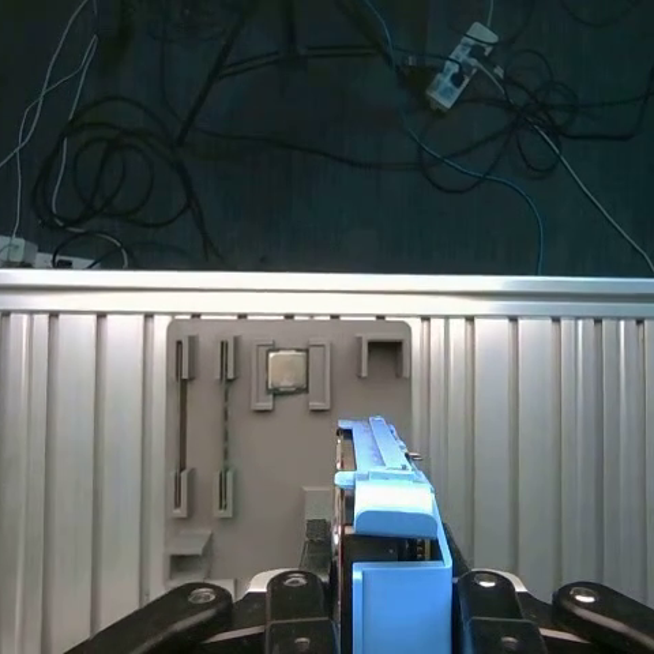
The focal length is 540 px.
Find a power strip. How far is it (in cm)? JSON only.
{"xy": [450, 82], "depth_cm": 133.4}
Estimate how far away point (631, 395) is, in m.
0.486
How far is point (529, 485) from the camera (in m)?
0.476
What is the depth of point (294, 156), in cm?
131.5
